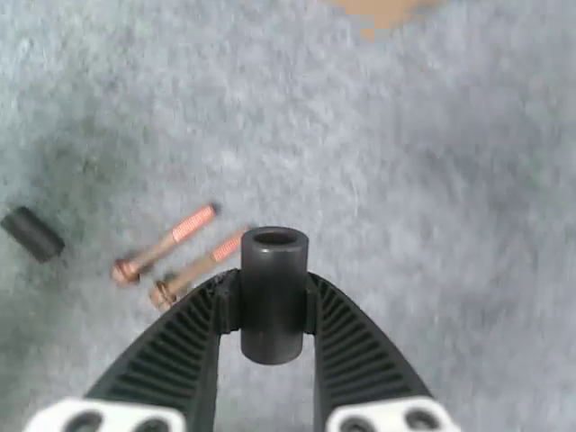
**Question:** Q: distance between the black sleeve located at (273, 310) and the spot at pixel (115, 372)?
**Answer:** 4.8 cm

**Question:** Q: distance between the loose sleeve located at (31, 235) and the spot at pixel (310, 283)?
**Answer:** 19.6 cm

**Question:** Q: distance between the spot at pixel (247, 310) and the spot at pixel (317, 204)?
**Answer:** 14.5 cm

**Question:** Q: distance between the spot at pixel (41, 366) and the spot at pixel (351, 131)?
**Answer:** 25.6 cm

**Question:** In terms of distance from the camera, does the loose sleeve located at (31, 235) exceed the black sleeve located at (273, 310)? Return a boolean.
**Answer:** true

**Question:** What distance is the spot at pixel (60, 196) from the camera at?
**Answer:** 25.3 cm

